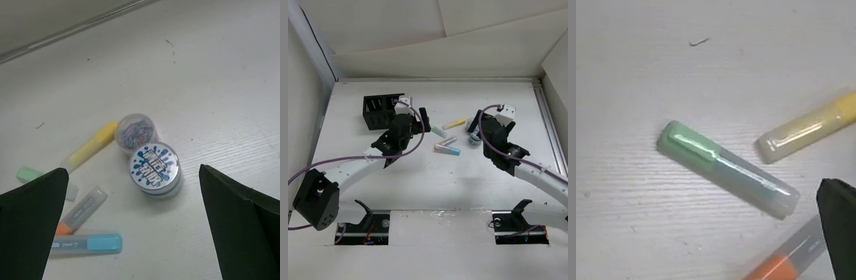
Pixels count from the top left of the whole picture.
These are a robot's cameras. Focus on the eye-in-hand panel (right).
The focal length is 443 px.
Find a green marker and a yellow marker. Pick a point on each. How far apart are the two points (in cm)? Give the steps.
Green marker: at (729, 169), depth ≈ 34.2 cm
Yellow marker: at (815, 124), depth ≈ 37.5 cm
Gap in the image plane ≈ 8.4 cm
Depth gap = 37.5 − 34.2 = 3.3 cm
Straight-line distance = √(gap in the image plane² + depth gap²) = √(8.4² + 3.3²) = 9.0 cm
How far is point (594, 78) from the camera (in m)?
0.348
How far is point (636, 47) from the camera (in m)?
0.368
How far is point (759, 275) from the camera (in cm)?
31.5
